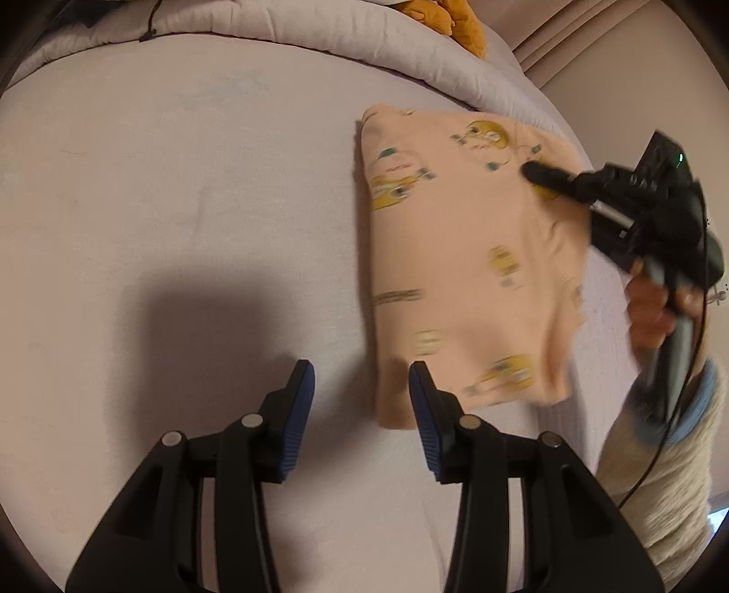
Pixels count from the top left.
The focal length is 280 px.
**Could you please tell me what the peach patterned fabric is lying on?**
The peach patterned fabric is lying on a pale, padded, sheet-covered surface.

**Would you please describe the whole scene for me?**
A peach cloth item with a yellow cartoon-like print lies on a pale, padded surface that looks like a bed. Two black gripper jaws reach in from the bottom edge, while on the right a hand holds another black gripping device near the cloth. Something orange and fuzzy is partly visible at the top, and there is beige drapery in the upper right corner.

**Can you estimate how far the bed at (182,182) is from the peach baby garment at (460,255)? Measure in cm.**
The 3D distance between the peach baby garment at (460,255) and the bed at (182,182) comes to 17.1cm.

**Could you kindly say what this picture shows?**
The picture shows a peach cloth item with a yellow print on a pale, padded surface, with a black gripper in the foreground and a second, hand-held one at the right.

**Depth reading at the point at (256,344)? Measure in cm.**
The z-distance from the camera to the point at (256,344) is 13.0cm.

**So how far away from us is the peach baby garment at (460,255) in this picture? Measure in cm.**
Seen from the camera, the peach baby garment at (460,255) lies at a depth of 14.4cm.

